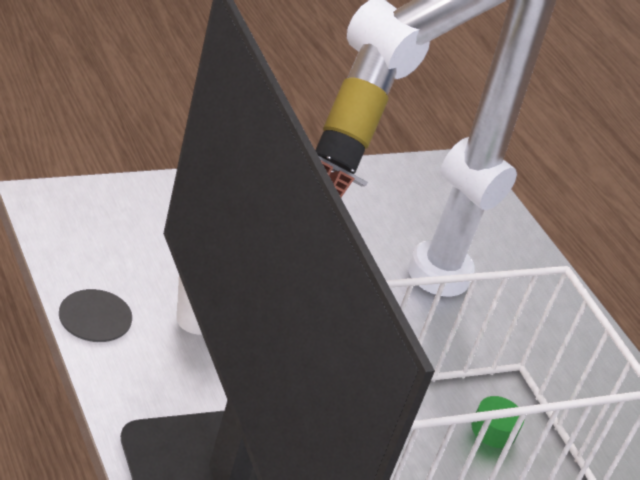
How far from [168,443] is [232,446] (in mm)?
121

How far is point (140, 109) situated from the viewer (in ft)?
11.522

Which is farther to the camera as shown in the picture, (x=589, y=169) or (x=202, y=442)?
(x=589, y=169)

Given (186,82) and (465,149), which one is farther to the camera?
(186,82)

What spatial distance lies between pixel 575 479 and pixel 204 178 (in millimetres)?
592

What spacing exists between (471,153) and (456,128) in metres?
2.099

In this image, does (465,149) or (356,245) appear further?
(465,149)

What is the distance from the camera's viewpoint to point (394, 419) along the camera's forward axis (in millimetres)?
1049

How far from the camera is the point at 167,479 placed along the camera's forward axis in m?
1.484

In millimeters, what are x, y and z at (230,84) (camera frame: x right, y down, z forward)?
(-94, -163, 1361)

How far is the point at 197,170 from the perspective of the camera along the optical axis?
4.829 feet

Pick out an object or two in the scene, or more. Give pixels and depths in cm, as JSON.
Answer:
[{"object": "coaster", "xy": [95, 315], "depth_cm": 166.7}]

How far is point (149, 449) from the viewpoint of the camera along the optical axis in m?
1.511

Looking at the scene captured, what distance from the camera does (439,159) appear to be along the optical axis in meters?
2.141

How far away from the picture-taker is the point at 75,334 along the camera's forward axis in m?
1.634

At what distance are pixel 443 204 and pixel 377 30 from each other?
51.5 cm

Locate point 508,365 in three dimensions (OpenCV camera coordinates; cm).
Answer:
(25.7, 17.1, 177.3)

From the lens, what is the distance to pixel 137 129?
343.9cm
